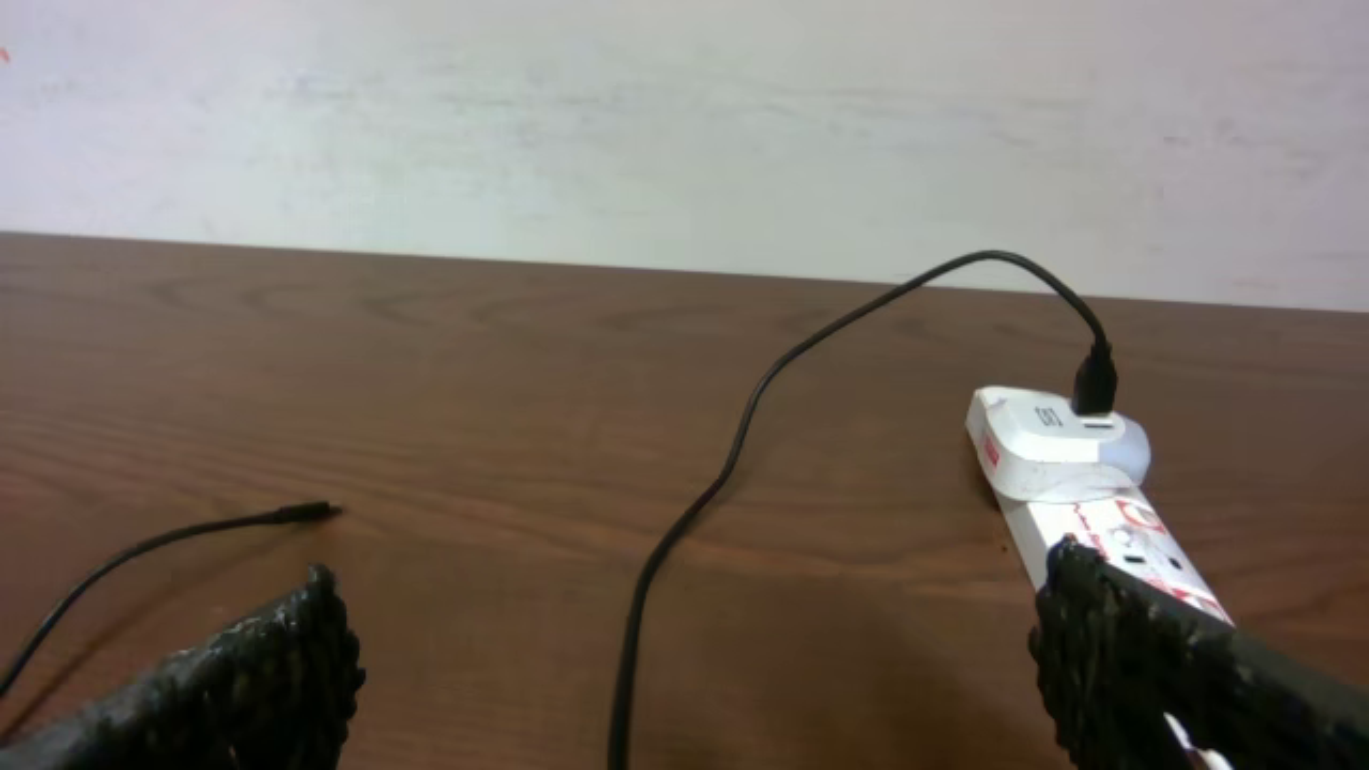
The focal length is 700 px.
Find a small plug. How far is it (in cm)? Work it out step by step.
Pixel: (1096, 377)
Opposite edges: (1090, 413), (1103, 343)
Size in the image = √((1103 − 1090)² + (413 − 343)²) = 71 px
Actual size ≈ 3.4 cm
Distance = focal length × actual size ÷ size in the image = 700 × 3.4 ÷ 71 = 33.5 cm
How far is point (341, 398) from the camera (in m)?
0.440
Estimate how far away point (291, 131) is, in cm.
60.3
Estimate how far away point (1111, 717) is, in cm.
7.6
